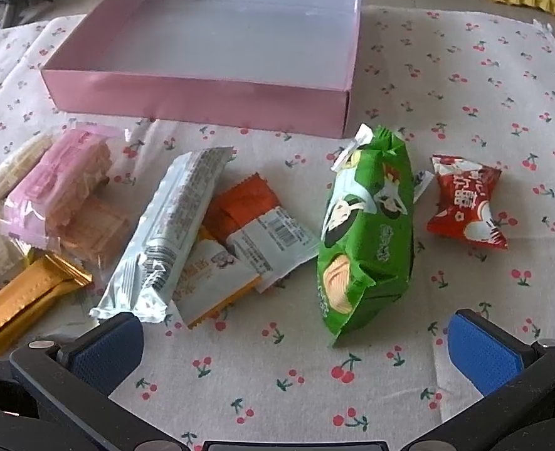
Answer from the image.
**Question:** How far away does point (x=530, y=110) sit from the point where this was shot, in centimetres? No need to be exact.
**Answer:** Around 35 cm.

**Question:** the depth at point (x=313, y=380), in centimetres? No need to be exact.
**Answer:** Maybe 24 cm.

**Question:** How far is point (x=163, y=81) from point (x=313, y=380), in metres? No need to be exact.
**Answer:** Approximately 0.23 m.

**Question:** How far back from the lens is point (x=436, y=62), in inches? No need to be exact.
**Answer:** Close to 16 in.

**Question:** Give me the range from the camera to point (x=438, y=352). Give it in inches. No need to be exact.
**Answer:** Somewhere near 10 in.

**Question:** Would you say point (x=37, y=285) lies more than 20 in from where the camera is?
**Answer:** no

